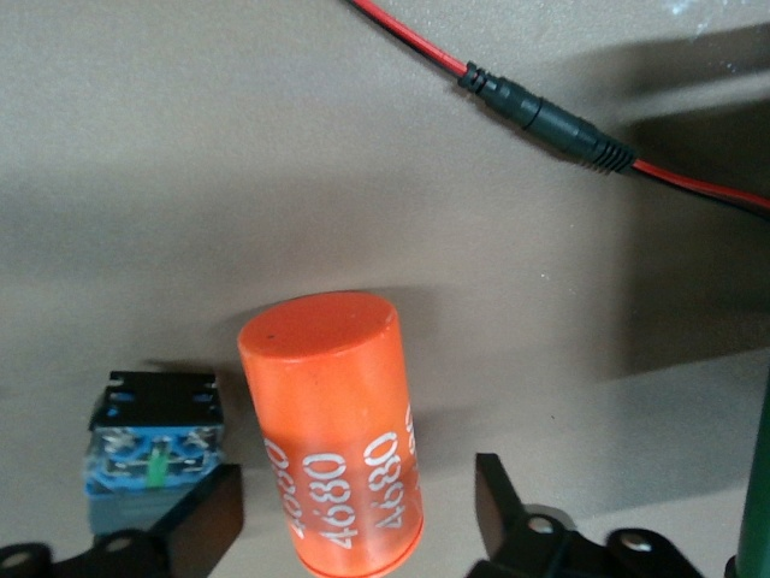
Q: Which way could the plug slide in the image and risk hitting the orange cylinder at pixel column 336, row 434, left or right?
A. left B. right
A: A. left
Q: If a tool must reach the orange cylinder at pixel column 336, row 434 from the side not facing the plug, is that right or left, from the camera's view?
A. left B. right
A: A. left
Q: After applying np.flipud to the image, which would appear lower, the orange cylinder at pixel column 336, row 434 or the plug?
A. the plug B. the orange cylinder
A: A. the plug
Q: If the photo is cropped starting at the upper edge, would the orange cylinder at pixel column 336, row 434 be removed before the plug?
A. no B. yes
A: A. no
